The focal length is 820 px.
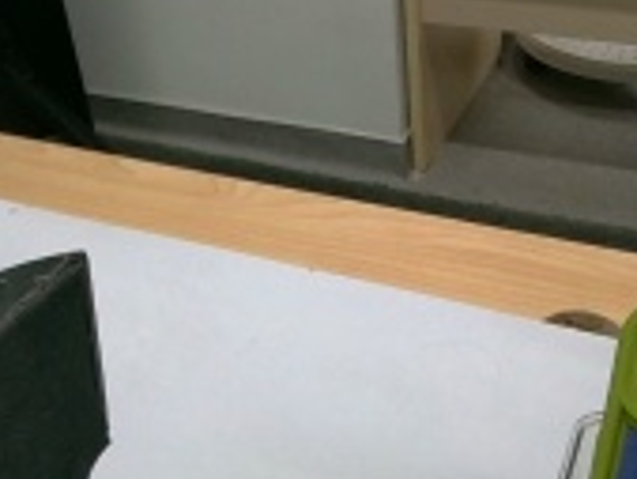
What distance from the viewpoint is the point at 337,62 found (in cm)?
161.0

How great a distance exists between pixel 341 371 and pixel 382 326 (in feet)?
0.119

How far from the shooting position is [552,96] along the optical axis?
1.916m

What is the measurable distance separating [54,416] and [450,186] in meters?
1.605

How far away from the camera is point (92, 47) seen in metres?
1.876

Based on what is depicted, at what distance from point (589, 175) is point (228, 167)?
2.511ft

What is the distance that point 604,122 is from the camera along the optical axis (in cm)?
179.4

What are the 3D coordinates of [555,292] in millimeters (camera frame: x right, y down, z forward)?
(134, 30, 449)

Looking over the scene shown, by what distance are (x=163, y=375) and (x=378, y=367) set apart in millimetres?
103

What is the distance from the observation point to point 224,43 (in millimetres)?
1709

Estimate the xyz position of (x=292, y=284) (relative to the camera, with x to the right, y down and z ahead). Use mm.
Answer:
(-13, 24, 447)

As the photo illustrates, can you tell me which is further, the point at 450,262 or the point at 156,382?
the point at 450,262

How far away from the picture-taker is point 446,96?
5.726 ft

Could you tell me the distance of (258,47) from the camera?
167.4 cm

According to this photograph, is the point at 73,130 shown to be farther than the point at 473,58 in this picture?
No

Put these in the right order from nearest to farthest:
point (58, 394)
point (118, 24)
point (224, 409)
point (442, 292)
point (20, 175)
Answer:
point (58, 394) < point (224, 409) < point (442, 292) < point (20, 175) < point (118, 24)

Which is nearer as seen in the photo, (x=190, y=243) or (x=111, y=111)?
(x=190, y=243)

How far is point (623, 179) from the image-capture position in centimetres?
160.5

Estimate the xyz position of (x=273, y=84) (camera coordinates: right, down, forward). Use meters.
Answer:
(-0.088, -0.321, 1.715)

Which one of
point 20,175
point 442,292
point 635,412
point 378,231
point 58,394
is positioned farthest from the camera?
point 20,175

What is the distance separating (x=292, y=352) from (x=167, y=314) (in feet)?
0.248

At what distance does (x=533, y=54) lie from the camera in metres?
1.922

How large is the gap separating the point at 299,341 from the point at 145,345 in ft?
0.255
